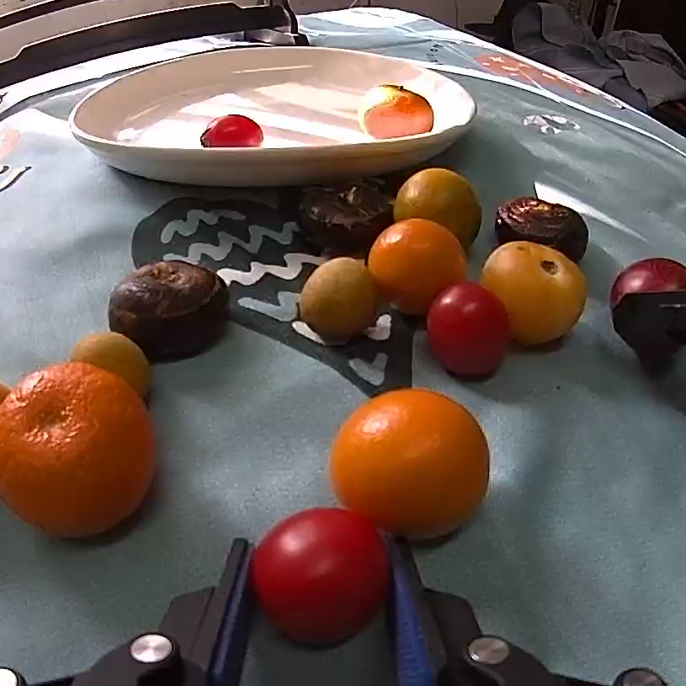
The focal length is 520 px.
Tell me how wide the small red tomato at pixel x=320, y=573 is. (in millimeters) Use a full sentence.
The span of the small red tomato at pixel x=320, y=573 from edge to edge is 30 mm.

Estimate the distance from the camera to the orange. (in millimeters) Use a full sentence.
The camera is separated from the orange by 112 mm.

If I'm looking through this camera, how far away is the cherry tomato at pixel x=231, y=131? (in millimeters) Use a full sentence.
The cherry tomato at pixel x=231, y=131 has a depth from the camera of 233 mm.

hey which is further back, the small red tomato at pixel x=320, y=573 or the white oval plate
Use a full sentence.
Comparing the white oval plate and the small red tomato at pixel x=320, y=573, the more distant object is the white oval plate.

what is distance of the large mandarin to the camera
(in millimeters) Use a full sentence.
The distance between the camera and the large mandarin comes out to 111 mm.

